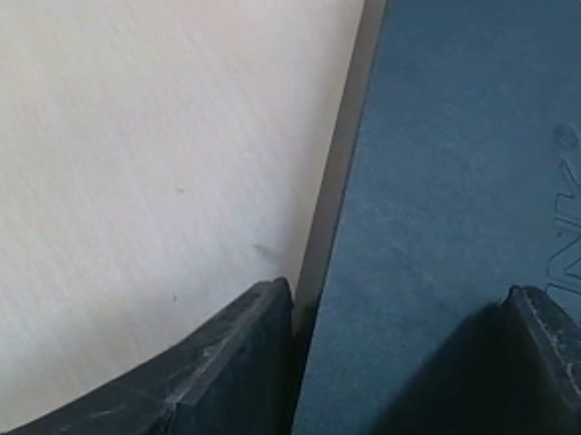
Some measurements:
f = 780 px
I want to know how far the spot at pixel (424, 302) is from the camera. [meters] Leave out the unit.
0.136

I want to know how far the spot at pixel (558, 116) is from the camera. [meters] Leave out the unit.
0.152

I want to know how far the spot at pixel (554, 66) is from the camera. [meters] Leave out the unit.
0.155

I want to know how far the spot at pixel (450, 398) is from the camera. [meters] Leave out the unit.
0.134

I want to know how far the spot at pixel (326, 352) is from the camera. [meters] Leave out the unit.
0.130

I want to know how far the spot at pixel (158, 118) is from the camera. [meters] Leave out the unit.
0.163

